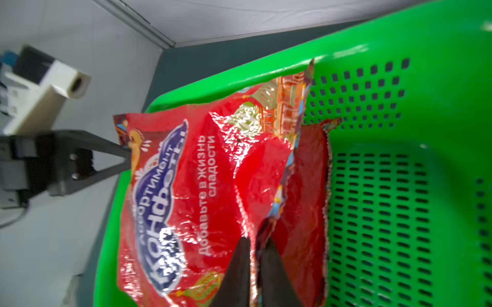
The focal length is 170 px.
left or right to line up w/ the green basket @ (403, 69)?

Right

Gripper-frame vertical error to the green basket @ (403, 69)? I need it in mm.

82 millimetres up

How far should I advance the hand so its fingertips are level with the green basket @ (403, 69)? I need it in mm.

58 millimetres

